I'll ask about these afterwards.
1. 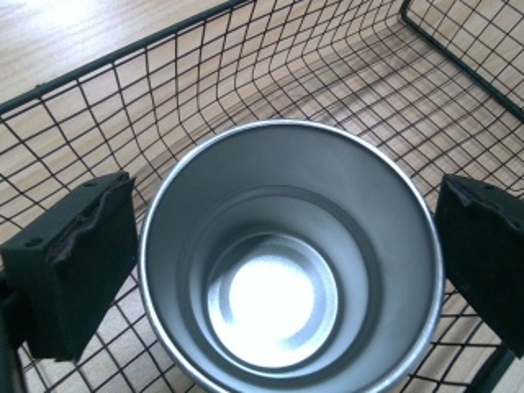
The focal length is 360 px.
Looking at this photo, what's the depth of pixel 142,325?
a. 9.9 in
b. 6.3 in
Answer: b
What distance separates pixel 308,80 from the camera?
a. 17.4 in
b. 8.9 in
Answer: b
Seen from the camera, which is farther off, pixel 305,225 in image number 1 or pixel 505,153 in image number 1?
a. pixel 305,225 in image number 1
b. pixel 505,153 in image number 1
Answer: b
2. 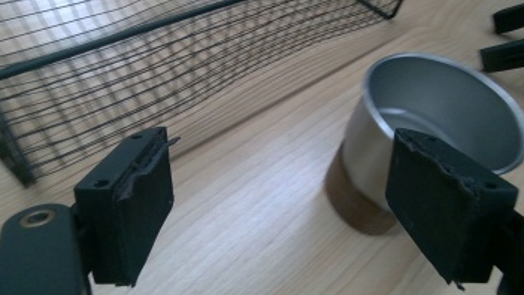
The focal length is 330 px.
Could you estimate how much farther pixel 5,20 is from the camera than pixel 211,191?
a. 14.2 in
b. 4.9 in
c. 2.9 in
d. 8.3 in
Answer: c
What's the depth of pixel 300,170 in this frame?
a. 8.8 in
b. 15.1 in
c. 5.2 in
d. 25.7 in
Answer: a
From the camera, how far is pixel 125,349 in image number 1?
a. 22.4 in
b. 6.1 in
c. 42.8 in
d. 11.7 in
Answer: b
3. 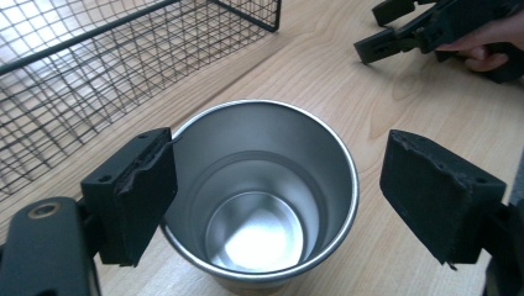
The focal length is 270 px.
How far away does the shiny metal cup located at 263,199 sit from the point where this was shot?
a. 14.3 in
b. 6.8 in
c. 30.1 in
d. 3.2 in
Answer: b
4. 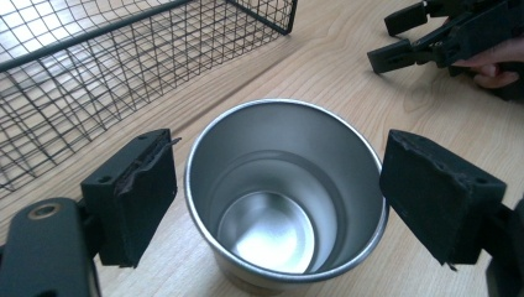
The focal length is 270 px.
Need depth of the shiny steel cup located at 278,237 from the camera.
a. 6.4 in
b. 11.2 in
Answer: a
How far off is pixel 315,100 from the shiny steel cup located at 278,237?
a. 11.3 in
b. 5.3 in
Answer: b
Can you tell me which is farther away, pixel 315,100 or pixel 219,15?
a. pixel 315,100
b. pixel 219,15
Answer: b
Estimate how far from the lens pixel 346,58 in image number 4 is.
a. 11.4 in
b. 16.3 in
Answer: a
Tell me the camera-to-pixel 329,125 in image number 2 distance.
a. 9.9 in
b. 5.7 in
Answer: a
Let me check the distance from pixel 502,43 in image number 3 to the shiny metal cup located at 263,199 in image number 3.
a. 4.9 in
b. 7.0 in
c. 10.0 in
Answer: c
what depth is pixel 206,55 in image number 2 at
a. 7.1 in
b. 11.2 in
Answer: b
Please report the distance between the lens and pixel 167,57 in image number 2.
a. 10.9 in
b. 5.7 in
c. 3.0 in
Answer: a
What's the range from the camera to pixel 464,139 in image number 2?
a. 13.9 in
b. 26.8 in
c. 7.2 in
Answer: c
